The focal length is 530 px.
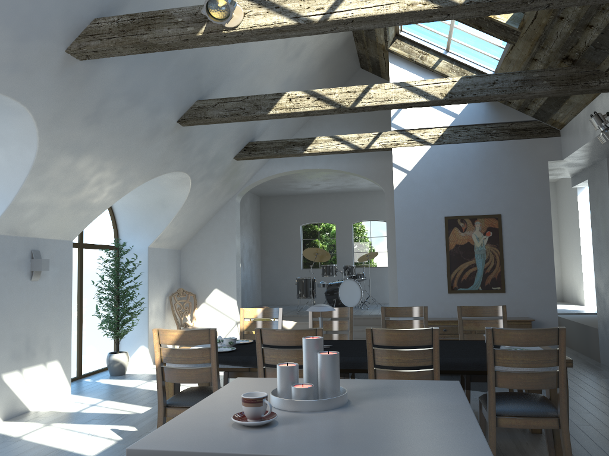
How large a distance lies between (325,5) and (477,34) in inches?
136

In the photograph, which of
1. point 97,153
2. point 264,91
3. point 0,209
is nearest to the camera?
point 0,209

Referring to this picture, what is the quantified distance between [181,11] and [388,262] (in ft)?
18.5

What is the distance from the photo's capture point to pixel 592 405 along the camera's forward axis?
17.0 feet

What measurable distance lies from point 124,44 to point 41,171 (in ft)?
5.56

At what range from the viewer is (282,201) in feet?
47.0

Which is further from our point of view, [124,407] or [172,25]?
[124,407]

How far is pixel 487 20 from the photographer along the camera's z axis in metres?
5.34

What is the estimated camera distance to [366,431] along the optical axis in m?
1.64

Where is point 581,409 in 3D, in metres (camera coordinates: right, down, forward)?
(2.64, 1.74, 5.03)

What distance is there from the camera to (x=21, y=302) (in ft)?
17.8

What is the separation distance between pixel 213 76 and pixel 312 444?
495 centimetres

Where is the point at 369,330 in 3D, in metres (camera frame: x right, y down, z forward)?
(0.42, 0.66, 3.41)

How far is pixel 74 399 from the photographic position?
5.94 m

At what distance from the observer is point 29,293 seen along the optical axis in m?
5.54

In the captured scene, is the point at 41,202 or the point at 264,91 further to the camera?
the point at 264,91

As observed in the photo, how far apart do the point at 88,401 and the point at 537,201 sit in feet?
19.9

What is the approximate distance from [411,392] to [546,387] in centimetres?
154

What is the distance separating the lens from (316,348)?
208 centimetres

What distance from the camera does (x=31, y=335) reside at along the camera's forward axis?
554 cm

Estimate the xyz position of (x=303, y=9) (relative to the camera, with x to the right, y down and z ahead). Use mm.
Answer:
(-10, -1521, 3670)

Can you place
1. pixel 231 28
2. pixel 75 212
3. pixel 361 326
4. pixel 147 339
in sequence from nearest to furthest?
1. pixel 231 28
2. pixel 75 212
3. pixel 147 339
4. pixel 361 326

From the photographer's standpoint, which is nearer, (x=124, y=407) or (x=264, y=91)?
(x=124, y=407)
